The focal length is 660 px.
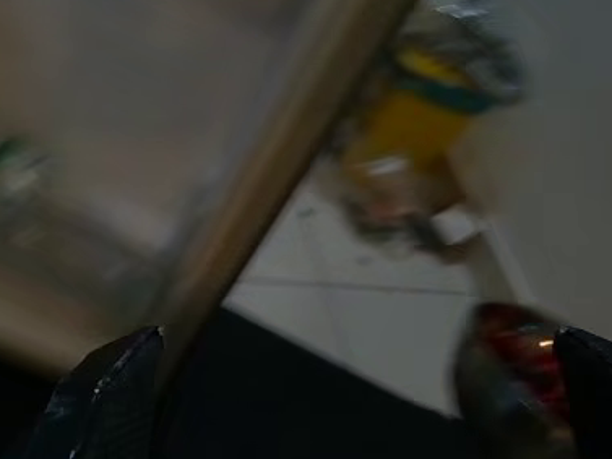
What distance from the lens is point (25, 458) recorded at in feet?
0.240

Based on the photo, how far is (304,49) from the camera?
16.16 inches

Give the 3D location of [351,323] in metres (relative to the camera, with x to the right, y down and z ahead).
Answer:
(0.068, 0.140, 0.973)

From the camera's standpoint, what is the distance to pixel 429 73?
1.020m

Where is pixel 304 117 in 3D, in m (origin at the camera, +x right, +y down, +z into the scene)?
(-0.001, -0.073, 0.438)

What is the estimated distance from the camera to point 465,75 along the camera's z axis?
3.330 feet

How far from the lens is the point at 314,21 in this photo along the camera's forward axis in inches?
15.76

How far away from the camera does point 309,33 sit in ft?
1.325

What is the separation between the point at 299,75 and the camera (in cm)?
42.0

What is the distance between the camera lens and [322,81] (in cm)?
42.2

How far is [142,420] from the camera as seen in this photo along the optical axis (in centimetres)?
10.6

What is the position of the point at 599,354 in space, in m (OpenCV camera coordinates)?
(0.044, 0.018, 0.096)
